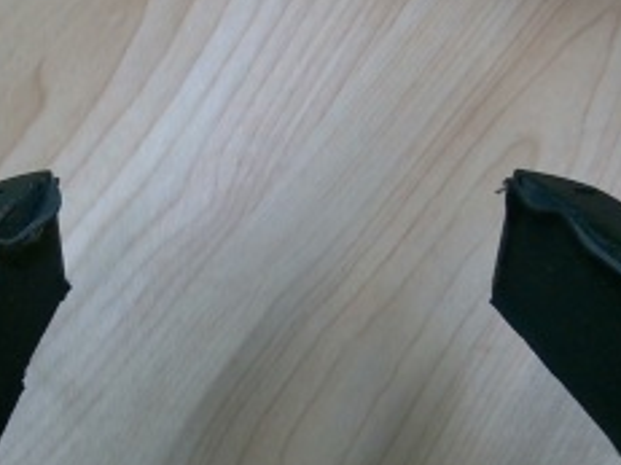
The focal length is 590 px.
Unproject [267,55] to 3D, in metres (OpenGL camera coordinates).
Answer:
(-0.013, 0.051, -0.167)

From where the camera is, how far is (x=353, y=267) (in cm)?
14.2

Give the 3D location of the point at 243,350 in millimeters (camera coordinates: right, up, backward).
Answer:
(-16, -27, -135)

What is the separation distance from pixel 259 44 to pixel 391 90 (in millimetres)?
41

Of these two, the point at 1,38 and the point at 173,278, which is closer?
the point at 173,278

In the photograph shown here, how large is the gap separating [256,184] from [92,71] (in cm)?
6.4

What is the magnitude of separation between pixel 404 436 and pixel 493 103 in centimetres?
8.7

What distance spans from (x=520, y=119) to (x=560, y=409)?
2.80 inches

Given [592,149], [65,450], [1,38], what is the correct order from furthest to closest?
[1,38], [592,149], [65,450]

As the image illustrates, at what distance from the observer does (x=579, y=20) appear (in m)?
0.167

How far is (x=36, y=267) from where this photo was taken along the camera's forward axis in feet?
0.282

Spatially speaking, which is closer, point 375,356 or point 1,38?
point 375,356

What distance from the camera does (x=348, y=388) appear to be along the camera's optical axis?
5.17 inches

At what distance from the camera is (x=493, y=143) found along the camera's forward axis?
0.153 meters

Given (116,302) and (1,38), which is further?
(1,38)

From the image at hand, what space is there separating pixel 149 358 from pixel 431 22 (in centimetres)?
11.9

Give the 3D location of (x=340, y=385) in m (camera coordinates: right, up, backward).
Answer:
(0.006, -0.034, -0.132)

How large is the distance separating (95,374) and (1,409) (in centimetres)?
6.0

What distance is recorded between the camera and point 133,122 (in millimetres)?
160

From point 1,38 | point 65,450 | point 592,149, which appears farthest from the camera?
point 1,38

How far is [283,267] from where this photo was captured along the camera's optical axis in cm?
14.2

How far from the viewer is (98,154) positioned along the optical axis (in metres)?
0.156

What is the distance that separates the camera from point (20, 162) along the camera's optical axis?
0.156m
